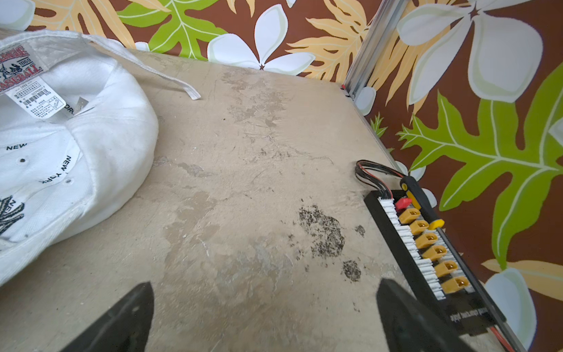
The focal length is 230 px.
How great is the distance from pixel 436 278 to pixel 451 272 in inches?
0.70

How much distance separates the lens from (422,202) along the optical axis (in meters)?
0.272

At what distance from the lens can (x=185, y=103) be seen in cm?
31.6

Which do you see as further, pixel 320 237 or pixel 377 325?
pixel 320 237

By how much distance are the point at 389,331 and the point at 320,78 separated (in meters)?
0.532

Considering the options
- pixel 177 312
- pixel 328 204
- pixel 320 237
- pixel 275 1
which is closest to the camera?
pixel 177 312

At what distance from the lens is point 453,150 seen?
36.2cm

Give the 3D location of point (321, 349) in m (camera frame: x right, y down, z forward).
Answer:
(0.029, 0.121, 0.182)

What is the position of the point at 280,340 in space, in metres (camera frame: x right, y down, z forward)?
(-0.002, 0.113, 0.176)

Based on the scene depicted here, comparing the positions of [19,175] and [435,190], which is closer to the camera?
[19,175]

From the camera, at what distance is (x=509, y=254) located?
30.2 cm

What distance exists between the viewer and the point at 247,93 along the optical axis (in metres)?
0.382

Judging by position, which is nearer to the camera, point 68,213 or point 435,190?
point 68,213

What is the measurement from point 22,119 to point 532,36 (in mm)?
554

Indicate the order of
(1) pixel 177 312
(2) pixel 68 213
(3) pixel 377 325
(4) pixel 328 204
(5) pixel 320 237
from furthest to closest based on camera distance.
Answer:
(4) pixel 328 204 → (5) pixel 320 237 → (3) pixel 377 325 → (1) pixel 177 312 → (2) pixel 68 213

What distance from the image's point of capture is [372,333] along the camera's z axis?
201 mm

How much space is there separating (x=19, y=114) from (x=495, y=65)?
0.547 metres

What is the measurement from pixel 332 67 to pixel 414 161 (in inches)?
10.39

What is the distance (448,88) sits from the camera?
368 mm

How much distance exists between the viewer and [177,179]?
233 mm

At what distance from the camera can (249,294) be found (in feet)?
0.620

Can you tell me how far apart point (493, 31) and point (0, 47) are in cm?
53.8

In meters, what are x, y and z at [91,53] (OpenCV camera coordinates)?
(-0.209, -0.125, 0.231)
